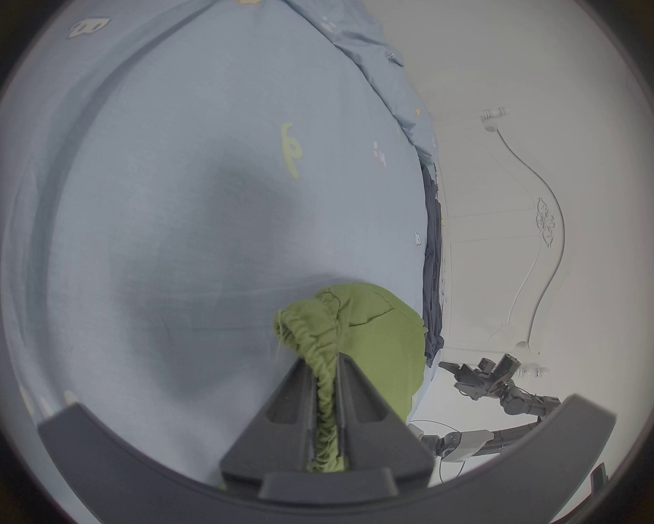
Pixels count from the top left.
- Distance from camera: which is greater, point column 223, row 396 or point column 424, row 188? Answer in JSON.
- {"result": "point column 424, row 188"}
- Point column 169, row 321 vs point column 254, row 315: is the first one farther from the camera? Answer in JSON.
- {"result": false}
- Depth reading at point column 453, row 292? Use centimetres. Roughly is fine. Answer in JSON.
- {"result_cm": 78}
